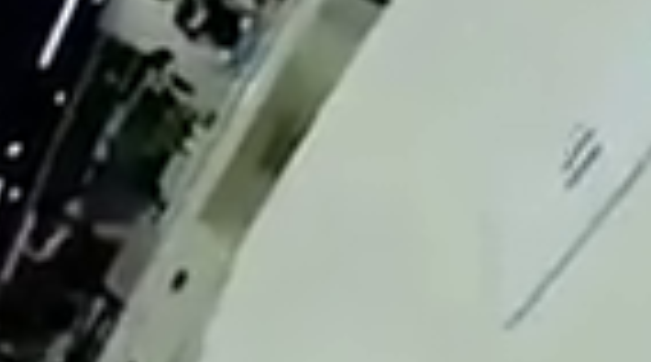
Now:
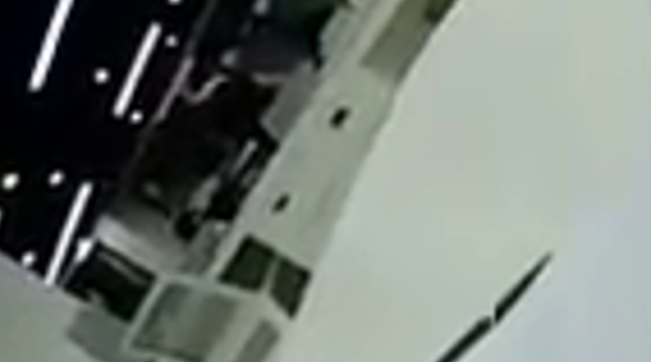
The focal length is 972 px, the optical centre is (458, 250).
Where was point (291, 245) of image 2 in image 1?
out of view
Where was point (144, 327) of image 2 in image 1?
out of view
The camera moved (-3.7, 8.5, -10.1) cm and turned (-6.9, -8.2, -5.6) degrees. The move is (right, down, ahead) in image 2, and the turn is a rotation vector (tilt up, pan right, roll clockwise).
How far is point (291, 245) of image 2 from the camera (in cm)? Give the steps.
In image 1: out of view, so can't triangulate
Depth ≈ 293.5 cm
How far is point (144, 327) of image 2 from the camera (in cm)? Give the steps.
In image 1: out of view, so can't triangulate
Depth ≈ 330.2 cm
